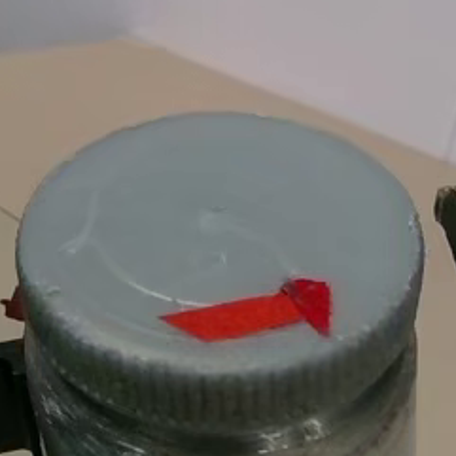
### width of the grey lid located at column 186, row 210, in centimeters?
4.1 centimeters

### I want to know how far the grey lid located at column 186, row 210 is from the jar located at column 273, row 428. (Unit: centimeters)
2.4 centimeters

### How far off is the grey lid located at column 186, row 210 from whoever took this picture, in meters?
0.080 meters

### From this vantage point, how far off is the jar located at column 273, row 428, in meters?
0.067 meters

